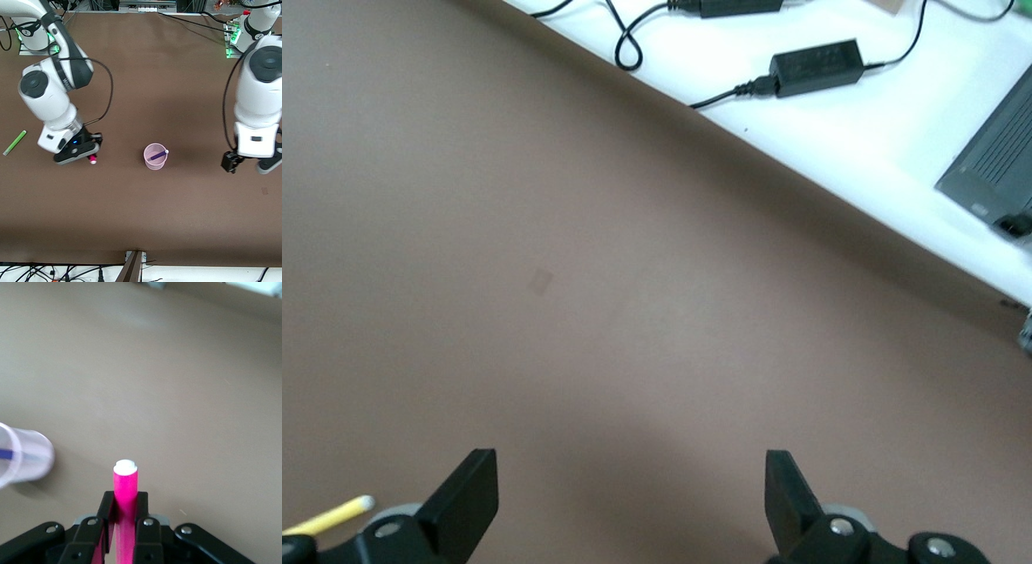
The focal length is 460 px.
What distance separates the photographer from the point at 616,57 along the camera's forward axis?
0.579 meters

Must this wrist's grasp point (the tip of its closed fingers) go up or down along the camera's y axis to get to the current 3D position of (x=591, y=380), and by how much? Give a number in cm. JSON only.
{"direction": "down", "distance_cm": 4.1}

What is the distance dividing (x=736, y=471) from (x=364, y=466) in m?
0.414

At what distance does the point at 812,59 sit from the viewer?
0.539 m

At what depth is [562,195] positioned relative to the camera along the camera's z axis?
54.7cm

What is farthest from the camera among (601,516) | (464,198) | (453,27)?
(453,27)

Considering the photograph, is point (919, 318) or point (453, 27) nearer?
point (919, 318)

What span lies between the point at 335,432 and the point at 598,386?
30.7 centimetres

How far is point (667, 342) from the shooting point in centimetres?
51.0

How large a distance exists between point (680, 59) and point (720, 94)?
75mm

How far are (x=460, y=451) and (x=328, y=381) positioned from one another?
181 mm

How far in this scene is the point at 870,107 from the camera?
553mm

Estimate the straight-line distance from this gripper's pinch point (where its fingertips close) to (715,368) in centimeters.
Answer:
34.6

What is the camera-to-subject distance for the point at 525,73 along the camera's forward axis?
22.75 inches

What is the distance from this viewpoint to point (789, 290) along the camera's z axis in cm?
51.2

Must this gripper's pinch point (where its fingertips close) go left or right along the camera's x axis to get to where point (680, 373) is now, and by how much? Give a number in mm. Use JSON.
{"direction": "right", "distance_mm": 32}

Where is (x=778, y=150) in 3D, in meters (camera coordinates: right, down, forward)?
(0.143, -0.166, 0.550)

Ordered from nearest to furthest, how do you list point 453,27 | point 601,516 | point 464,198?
point 601,516
point 464,198
point 453,27

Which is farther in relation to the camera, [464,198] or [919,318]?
[464,198]

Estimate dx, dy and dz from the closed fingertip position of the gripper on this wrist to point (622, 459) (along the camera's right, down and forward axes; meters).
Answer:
(-0.031, 0.125, 0.326)

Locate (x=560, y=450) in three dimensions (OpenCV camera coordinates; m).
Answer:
(-0.110, 0.179, 0.496)

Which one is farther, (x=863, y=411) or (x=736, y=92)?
(x=736, y=92)

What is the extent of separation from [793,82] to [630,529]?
0.537 meters

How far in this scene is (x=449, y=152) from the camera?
56.4 centimetres

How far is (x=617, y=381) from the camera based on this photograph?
50.6cm

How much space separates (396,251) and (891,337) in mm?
583

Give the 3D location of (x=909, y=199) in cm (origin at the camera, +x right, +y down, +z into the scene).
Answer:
(29.1, -10.2, 53.0)
